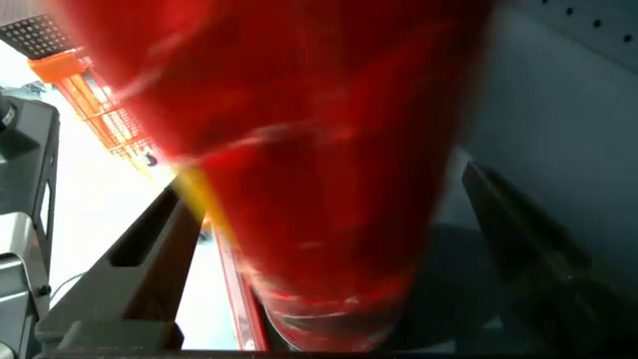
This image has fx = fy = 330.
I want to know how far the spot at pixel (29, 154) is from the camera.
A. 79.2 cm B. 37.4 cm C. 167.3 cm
B.

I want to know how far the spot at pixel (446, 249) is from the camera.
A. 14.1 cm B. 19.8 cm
B.

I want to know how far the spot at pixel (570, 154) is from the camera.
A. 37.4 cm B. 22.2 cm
B.

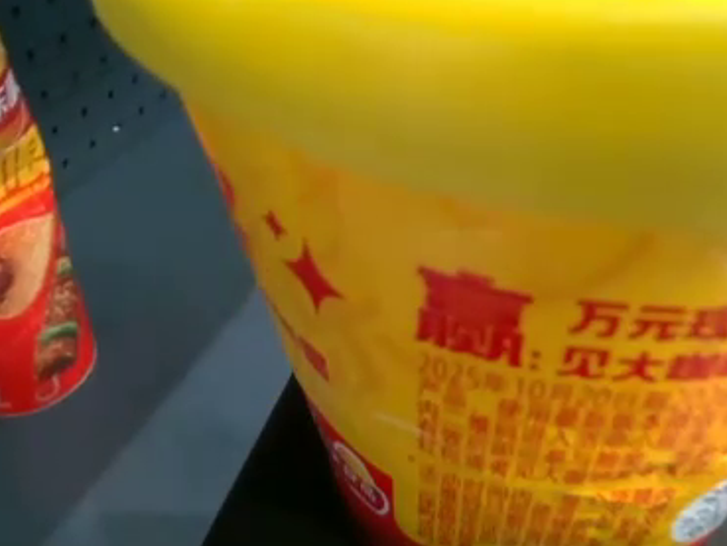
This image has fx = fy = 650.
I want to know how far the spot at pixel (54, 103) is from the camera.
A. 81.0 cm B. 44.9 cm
B.

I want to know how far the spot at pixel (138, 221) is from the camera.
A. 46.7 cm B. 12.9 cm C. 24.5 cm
A.

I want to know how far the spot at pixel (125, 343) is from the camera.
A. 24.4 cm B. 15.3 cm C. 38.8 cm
C.

